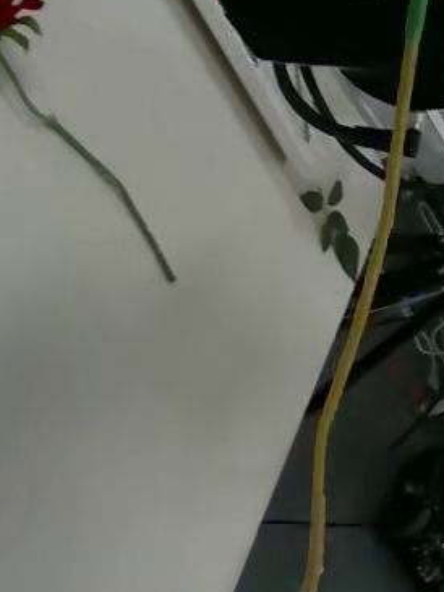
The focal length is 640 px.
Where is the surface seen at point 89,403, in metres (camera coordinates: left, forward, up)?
(0.092, 0.446, -0.075)

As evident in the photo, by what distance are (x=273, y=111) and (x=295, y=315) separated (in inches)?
10.38

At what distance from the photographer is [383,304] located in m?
1.18

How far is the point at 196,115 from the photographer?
0.71m

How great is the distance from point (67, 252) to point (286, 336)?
0.29 metres

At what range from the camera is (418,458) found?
2.58m

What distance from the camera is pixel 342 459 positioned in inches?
88.08

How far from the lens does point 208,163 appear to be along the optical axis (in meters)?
0.70

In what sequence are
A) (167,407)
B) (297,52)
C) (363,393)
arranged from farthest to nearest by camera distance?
(363,393)
(167,407)
(297,52)

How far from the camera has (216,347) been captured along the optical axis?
1.923 ft

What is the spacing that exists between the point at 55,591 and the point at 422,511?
2.11 meters

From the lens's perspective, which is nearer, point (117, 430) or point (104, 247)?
point (117, 430)

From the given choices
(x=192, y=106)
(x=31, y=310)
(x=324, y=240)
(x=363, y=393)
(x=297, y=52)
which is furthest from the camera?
(x=363, y=393)

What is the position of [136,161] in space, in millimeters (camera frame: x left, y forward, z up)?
(77, 595, 122)

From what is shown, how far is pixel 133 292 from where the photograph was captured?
0.52 m

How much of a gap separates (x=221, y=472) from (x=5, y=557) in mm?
212

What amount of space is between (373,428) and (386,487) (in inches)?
9.27

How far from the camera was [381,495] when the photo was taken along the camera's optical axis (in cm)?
236.1

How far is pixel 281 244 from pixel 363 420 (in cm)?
186.1

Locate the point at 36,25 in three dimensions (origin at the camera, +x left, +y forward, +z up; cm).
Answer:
(15.1, 54.3, 22.1)

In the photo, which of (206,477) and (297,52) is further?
(206,477)

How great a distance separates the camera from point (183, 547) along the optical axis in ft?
1.52

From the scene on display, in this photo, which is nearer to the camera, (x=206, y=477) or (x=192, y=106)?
(x=206, y=477)
